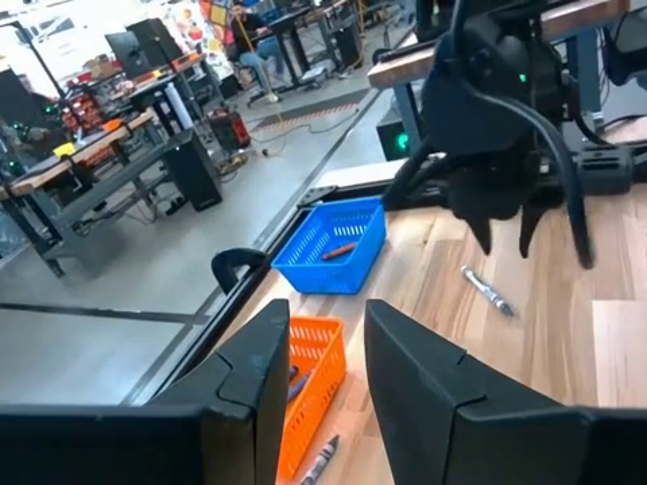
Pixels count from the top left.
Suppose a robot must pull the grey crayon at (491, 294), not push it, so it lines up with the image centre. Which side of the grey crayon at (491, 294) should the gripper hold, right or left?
Left
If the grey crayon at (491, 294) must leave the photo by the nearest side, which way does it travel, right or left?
Right
